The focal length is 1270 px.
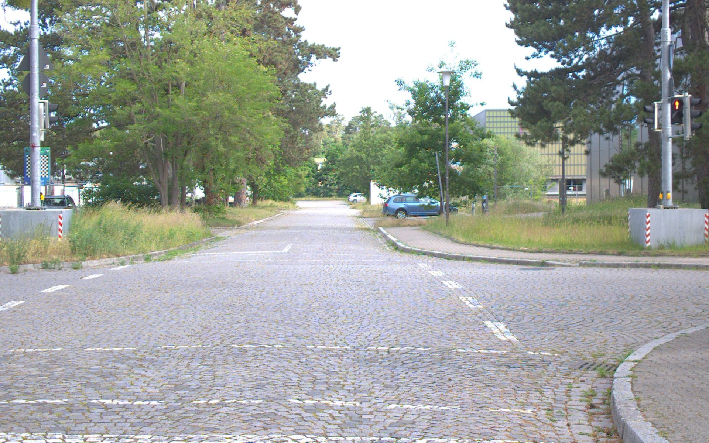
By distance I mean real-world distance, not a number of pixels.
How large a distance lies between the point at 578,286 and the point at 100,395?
11.6 meters

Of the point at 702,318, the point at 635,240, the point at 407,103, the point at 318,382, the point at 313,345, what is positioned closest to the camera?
the point at 318,382

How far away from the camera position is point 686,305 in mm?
16816

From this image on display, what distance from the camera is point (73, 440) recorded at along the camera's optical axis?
7882 millimetres

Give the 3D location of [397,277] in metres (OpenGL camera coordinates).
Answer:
(0.79, -1.03, -21.96)

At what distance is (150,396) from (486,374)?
118 inches

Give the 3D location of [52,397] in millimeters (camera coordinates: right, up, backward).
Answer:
(-2206, -1323, -9336)

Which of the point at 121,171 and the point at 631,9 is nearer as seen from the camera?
the point at 631,9

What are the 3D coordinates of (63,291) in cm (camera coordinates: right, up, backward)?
(-434, -111, -1900)

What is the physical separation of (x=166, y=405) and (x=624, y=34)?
116 ft

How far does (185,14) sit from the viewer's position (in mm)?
58087

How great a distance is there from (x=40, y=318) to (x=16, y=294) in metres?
3.61

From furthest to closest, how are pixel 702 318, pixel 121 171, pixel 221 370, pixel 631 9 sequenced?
pixel 121 171
pixel 631 9
pixel 702 318
pixel 221 370

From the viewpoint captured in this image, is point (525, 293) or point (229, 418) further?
point (525, 293)

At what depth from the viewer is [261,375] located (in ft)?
34.4

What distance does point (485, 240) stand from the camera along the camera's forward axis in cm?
3378

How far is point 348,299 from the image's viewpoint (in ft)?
57.0

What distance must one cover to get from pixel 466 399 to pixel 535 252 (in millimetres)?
21519

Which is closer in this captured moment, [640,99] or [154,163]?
[640,99]

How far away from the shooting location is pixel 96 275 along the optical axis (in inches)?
915

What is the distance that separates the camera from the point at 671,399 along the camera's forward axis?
29.6 ft

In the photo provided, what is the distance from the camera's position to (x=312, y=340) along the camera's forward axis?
12.6 meters

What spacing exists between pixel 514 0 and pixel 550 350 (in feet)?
115
